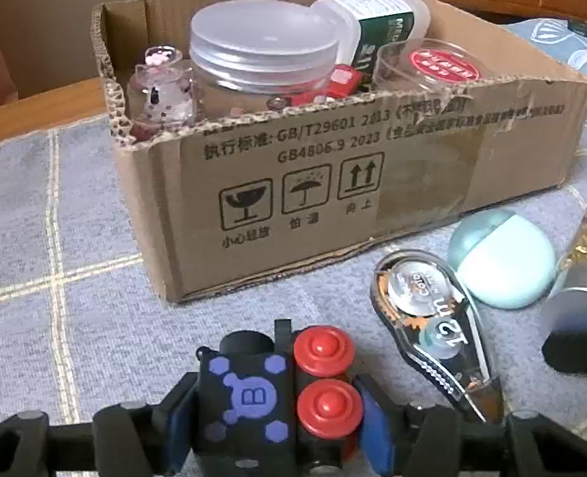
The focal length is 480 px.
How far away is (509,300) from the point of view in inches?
7.43

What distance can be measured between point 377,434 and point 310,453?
24 mm

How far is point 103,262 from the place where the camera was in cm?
20.6

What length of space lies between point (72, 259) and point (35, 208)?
0.05m

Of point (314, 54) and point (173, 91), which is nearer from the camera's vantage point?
point (314, 54)

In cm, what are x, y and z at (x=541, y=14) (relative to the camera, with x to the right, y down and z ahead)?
(53.3, -48.9, 83.8)

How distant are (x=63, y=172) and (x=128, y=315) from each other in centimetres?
12.0

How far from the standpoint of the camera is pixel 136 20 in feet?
1.06

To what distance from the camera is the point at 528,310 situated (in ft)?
0.65

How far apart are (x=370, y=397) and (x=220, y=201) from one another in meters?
0.08

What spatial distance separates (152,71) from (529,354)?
0.21m

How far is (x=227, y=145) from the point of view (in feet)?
0.49

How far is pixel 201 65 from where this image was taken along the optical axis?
0.490 ft

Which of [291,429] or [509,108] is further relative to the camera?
[509,108]

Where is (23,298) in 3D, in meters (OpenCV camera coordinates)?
(-0.120, 0.025, 0.185)

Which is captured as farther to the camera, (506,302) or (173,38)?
(173,38)

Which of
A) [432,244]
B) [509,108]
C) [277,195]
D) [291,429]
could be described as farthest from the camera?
[432,244]

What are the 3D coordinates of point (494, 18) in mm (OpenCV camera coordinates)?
(402, -446, 816)

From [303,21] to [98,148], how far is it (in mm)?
168

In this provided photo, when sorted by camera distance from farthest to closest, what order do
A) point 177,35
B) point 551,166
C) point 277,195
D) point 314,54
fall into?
point 177,35
point 551,166
point 277,195
point 314,54

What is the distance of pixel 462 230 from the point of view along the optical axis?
0.684 ft

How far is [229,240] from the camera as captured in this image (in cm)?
17.8

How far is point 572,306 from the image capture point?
6.25 inches
